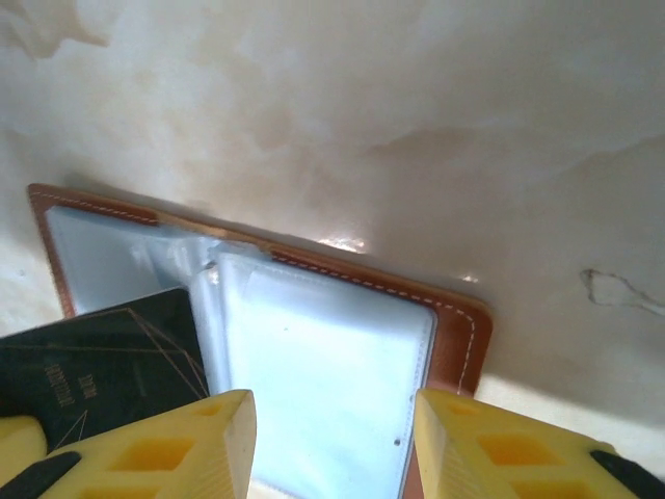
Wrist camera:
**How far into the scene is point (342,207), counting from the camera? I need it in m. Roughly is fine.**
About 0.10 meters.

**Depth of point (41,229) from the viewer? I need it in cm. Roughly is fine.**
Its depth is about 15 centimeters.

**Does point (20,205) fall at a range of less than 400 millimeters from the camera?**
Yep

